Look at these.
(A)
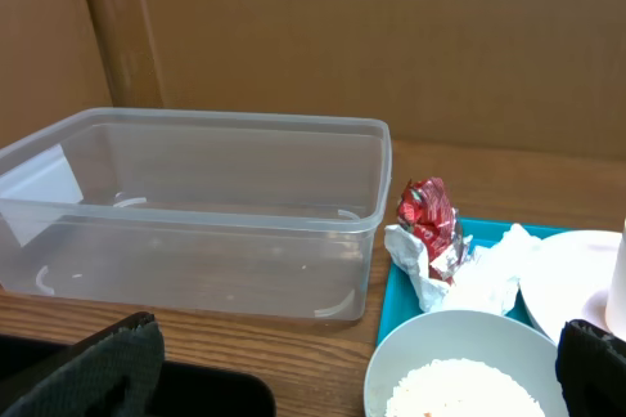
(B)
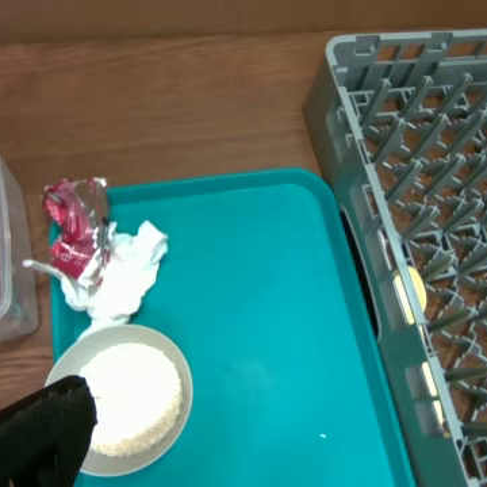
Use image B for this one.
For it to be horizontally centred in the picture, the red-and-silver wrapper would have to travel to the right.
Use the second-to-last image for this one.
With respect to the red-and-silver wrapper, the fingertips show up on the left side of the frame.
